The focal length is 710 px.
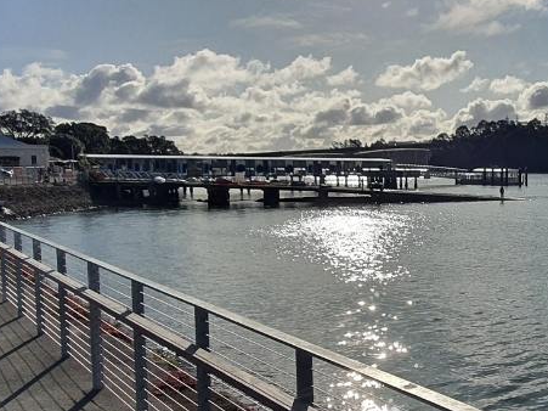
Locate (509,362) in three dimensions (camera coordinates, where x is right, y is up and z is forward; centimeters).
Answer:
(447, -299, 1300)

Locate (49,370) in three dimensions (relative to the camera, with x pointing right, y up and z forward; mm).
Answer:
(-1965, -1473, 6508)

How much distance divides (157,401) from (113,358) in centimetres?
83

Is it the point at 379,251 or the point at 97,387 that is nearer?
the point at 97,387

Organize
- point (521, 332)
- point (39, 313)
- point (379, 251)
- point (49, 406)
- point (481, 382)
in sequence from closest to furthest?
point (49, 406)
point (39, 313)
point (481, 382)
point (521, 332)
point (379, 251)

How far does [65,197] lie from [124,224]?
15.7 metres

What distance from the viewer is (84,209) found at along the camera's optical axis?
204 feet

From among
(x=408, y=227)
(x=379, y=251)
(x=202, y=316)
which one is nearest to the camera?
(x=202, y=316)

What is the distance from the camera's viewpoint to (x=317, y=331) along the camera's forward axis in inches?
646

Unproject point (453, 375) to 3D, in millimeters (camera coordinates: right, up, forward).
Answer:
(3218, -3025, 12316)

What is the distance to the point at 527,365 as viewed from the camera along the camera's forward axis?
1282cm

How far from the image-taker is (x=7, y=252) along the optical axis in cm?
874

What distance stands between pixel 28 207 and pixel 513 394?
49.2 meters

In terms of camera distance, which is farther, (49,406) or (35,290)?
(35,290)

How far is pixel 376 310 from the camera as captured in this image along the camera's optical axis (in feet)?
60.8

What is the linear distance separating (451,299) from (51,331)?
14157 mm

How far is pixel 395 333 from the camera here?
51.5 ft

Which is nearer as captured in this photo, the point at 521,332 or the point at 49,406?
the point at 49,406

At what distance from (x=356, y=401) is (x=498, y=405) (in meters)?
2.21

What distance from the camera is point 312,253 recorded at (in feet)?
106

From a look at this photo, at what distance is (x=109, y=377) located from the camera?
20.0 feet

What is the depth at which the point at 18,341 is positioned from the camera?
24.9ft

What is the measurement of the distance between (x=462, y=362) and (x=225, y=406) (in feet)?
22.5
